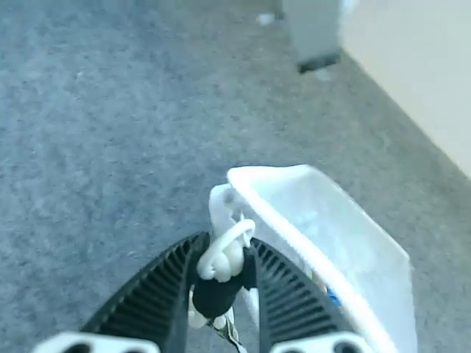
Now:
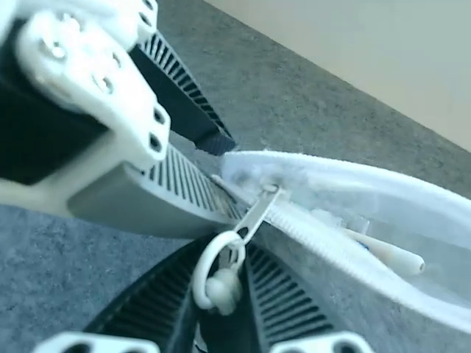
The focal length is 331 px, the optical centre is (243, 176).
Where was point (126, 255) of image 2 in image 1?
[154, 242]
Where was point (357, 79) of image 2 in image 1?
[427, 127]
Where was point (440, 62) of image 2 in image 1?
out of view
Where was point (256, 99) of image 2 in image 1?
[320, 117]
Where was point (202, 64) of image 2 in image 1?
[275, 65]
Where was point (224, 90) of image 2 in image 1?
[290, 97]
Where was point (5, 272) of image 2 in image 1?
[26, 222]
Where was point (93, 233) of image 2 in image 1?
[126, 208]
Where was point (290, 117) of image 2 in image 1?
[350, 146]
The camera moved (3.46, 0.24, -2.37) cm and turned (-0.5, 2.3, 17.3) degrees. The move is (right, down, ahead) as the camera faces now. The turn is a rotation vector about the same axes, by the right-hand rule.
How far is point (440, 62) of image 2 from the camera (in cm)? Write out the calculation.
Match in image 1: out of view, so can't triangulate
Estimated depth ≈ 42.1 cm
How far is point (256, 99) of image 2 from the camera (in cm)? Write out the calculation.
Match in image 1: (320, 117)
Lens distortion: small
Corrected for the turn = (320, 117) rotated by (0.5, -2.3, -17.3) degrees = (285, 96)
Parallax in x = 285 - 256 = 29 px
Pixels from centre = 285 - 243 = 42 px
Depth = (focal length · move right - pixels from centre · move ahead) / parallax = (331 · 3.46 - 42 · (-2.37)) / 29 = (1145.26 - (-99.54)) / 29 = 1244.8 / 29 = 42.9 cm
